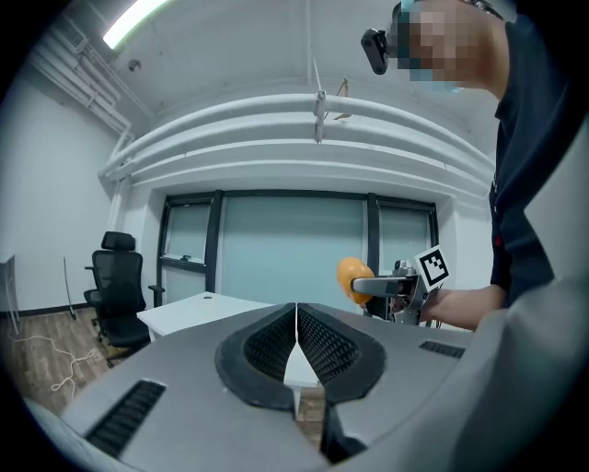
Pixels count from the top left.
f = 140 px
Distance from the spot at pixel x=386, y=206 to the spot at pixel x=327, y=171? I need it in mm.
They're about 800 mm apart.
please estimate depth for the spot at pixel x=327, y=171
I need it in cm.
Roughly 115.4 cm.
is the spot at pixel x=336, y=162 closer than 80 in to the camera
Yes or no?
Yes.
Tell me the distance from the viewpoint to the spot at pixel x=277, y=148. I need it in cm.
Roughly 112.6 cm.
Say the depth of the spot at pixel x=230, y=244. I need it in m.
It's roughly 1.503 m from the lens.
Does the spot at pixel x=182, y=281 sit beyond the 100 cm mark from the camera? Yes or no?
Yes.
